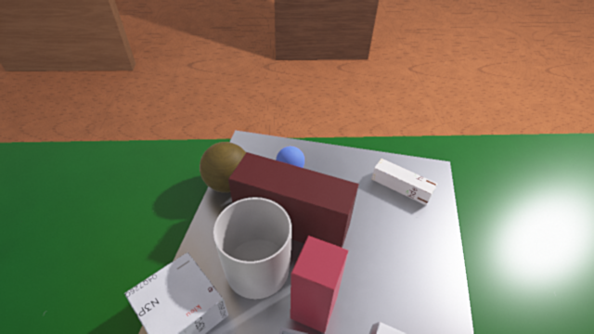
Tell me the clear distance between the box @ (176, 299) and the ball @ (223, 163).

9.8 centimeters

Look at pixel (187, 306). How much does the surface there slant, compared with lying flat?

0°

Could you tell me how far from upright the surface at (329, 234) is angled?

0°

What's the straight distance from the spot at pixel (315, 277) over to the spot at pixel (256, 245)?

14.1 centimeters

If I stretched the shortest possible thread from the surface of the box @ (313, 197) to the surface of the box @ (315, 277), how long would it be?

4.8 centimeters

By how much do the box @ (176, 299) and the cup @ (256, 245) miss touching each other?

1.7 centimeters

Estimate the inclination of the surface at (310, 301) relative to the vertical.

0°

